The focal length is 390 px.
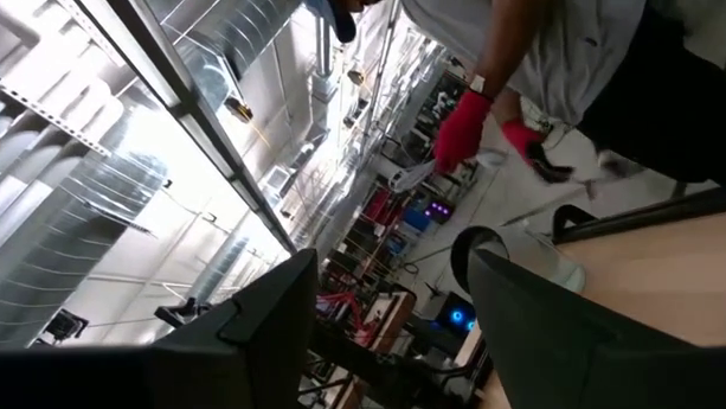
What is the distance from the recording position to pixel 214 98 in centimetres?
288.1

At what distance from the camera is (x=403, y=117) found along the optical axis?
205.85 inches

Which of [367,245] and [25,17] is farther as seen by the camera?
[367,245]

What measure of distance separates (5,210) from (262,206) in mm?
2255

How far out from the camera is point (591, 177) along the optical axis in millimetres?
2711

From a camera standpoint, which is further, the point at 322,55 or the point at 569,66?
the point at 322,55

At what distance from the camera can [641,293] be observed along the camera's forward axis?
458mm

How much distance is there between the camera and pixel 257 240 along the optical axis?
5.04 metres

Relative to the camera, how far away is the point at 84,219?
2.34 m

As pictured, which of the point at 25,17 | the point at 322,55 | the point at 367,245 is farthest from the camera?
the point at 367,245

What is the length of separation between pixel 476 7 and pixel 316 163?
4.61 meters

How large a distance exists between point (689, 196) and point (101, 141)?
8.217 ft

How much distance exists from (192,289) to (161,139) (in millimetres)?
2463

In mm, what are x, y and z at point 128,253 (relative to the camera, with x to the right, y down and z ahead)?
(-2064, 426, 3367)

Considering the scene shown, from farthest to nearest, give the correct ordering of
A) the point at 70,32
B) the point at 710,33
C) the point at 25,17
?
the point at 710,33 > the point at 70,32 > the point at 25,17

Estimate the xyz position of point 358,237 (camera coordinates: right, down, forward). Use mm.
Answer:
(-65, 436, 5128)

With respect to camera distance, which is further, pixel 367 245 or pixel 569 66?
pixel 367 245

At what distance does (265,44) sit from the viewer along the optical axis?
10.215 feet

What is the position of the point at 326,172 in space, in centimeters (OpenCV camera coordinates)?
(-50.1, -43.8, 523.8)

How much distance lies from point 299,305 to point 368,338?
7.083ft

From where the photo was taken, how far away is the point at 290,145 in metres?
5.12

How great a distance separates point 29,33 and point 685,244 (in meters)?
2.33

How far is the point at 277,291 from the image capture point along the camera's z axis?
7.7 cm
